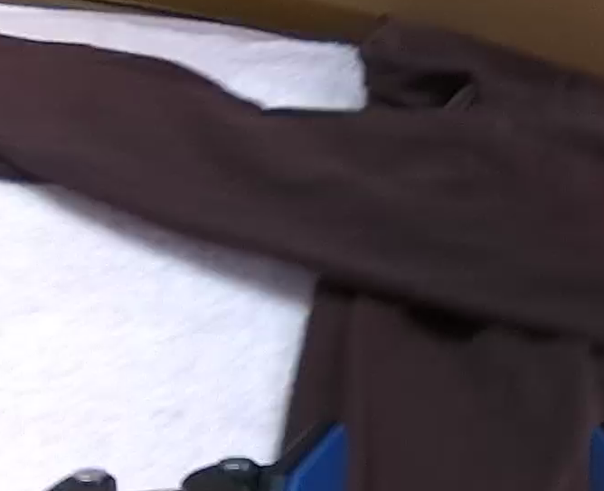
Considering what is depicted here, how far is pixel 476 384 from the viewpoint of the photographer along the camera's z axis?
0.217 meters

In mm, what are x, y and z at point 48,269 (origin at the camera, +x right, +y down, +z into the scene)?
(-101, 8, 251)

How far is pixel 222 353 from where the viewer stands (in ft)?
0.773

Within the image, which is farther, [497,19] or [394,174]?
[497,19]

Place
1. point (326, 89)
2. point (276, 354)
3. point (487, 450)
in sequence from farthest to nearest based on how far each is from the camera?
point (326, 89)
point (276, 354)
point (487, 450)

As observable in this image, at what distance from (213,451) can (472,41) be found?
0.262 metres

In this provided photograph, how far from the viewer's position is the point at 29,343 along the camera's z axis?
228mm

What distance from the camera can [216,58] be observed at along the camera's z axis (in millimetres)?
353

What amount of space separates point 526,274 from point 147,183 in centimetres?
16.0

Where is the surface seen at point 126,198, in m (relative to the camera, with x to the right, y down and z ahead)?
(-0.074, -0.019, 0.273)

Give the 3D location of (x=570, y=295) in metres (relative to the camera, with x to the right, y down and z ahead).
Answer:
(0.101, 0.019, 0.241)

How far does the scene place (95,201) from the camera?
276 millimetres

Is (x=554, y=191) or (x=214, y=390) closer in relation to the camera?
(x=214, y=390)

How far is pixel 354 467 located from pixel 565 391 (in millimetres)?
77

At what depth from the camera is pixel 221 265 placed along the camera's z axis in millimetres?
262

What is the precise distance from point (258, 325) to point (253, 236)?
1.43 inches

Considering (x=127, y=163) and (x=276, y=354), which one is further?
(x=127, y=163)

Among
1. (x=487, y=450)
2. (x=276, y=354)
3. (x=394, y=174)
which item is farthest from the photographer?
(x=394, y=174)

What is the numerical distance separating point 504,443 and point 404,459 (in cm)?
3.3

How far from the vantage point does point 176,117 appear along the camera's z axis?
30.9 centimetres

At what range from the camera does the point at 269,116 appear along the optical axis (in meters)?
0.311

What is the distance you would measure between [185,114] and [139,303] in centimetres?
10.4

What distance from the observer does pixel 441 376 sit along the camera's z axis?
0.722 ft
